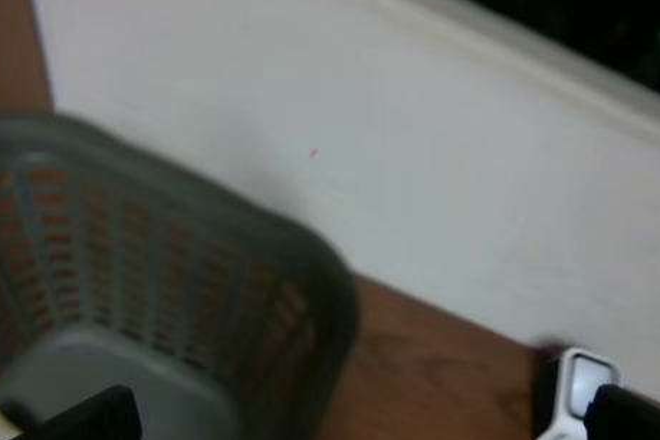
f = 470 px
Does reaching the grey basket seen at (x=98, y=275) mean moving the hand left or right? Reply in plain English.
Going by the photo, left.
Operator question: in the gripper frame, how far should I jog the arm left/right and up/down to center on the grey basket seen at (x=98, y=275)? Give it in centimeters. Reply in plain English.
Move the gripper 22.9 centimetres left and 13.0 centimetres down.
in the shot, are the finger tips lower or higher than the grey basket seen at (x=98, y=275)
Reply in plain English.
In the shot, the finger tips appear lower than the grey basket seen at (x=98, y=275).
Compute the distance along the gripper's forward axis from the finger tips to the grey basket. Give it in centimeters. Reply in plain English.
Still 28.3 centimetres.
